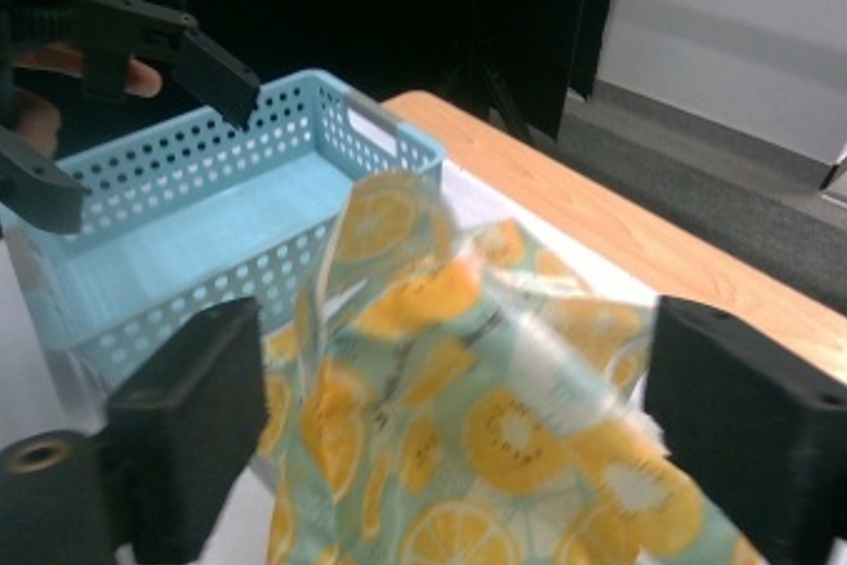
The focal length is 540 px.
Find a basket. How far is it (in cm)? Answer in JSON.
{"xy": [241, 213], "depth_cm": 50.8}
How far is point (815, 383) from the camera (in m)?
0.069
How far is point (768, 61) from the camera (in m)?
1.375
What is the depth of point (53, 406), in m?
0.378
